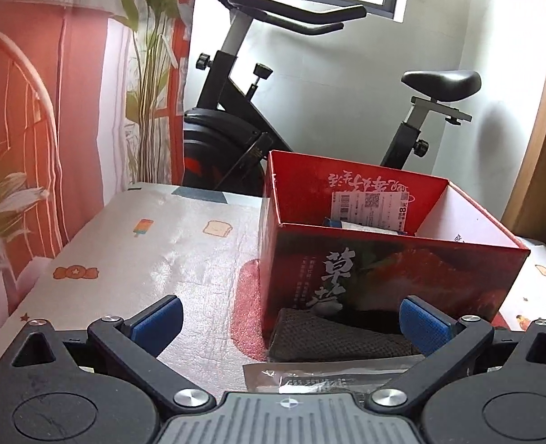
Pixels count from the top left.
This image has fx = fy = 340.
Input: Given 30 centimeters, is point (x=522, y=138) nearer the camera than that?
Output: No
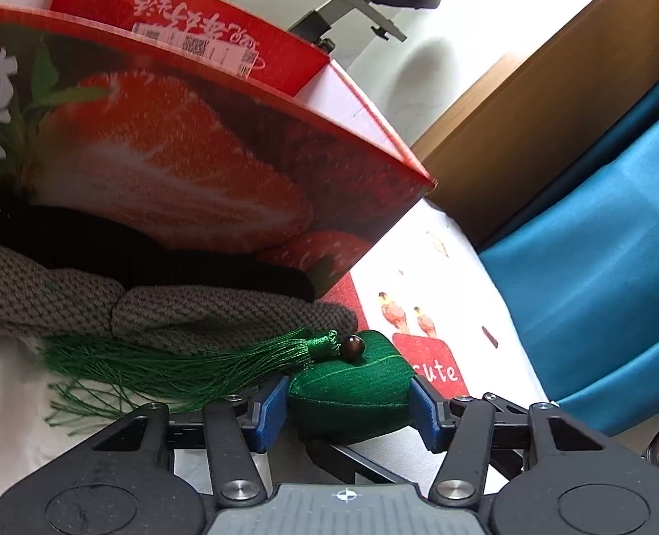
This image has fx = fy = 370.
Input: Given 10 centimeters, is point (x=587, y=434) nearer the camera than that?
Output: Yes
